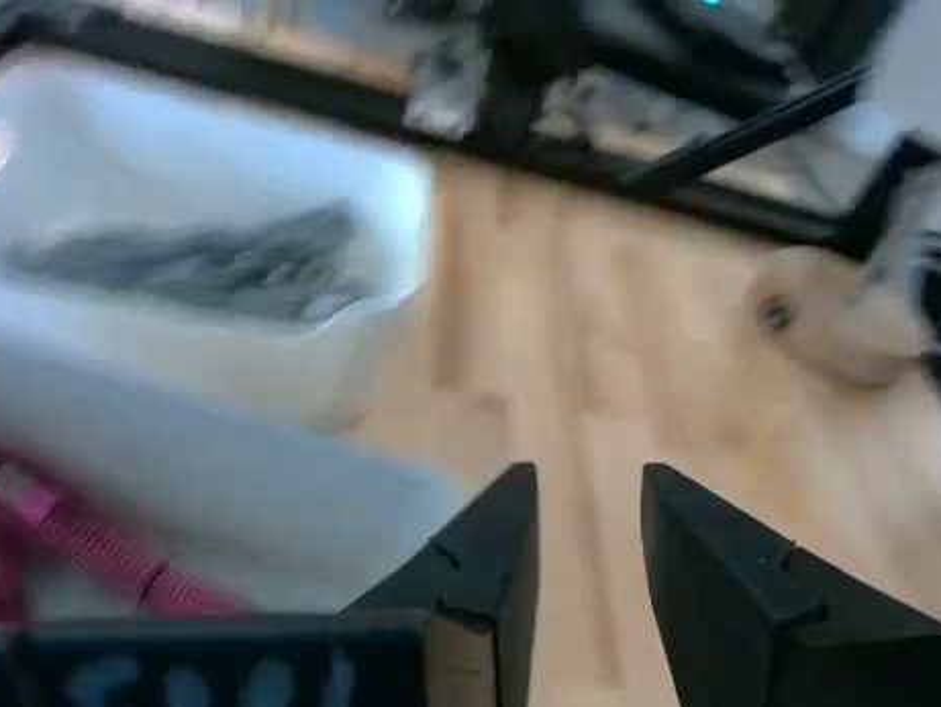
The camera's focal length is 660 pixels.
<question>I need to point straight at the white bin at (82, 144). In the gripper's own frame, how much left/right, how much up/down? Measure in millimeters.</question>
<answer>Move 248 millimeters left and 52 millimeters up.</answer>
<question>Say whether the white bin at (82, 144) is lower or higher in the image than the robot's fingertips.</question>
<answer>The white bin at (82, 144) is higher in the image.</answer>
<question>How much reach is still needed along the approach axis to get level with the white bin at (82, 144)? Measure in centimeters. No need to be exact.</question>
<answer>27 centimeters.</answer>
